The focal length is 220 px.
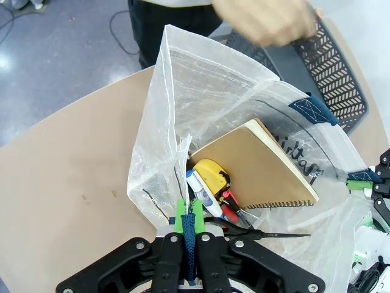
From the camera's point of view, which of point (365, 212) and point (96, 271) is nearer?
point (96, 271)

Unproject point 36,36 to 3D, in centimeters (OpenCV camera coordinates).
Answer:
(-115.9, -82.5, 117.1)

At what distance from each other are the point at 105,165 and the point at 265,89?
31.0cm

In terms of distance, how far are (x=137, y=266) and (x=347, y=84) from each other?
540mm

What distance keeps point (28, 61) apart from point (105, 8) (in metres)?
0.67

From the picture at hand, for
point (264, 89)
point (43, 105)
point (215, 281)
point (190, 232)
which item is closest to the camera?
point (215, 281)

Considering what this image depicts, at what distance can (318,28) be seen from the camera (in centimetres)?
38.2

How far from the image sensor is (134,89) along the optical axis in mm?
401

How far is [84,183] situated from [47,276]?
0.729ft

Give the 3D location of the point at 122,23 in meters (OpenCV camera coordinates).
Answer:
(-0.497, -0.869, 1.300)

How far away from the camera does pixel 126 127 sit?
39.2 cm

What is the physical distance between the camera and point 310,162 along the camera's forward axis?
219 mm

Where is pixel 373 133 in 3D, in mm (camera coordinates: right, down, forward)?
(576, -50, 546)

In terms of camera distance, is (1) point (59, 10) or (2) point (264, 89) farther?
(1) point (59, 10)

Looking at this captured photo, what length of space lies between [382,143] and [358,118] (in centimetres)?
43.7

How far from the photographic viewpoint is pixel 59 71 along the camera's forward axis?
1190 millimetres

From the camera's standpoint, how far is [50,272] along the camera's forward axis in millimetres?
327

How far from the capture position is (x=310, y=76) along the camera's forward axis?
0.47m

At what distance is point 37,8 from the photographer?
117.8 centimetres

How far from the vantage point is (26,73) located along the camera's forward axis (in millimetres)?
1144

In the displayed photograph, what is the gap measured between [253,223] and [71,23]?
66.07 inches

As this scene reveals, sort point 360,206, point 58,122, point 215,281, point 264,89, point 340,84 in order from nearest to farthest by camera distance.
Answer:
1. point 215,281
2. point 264,89
3. point 360,206
4. point 58,122
5. point 340,84

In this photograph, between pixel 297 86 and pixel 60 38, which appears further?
pixel 60 38
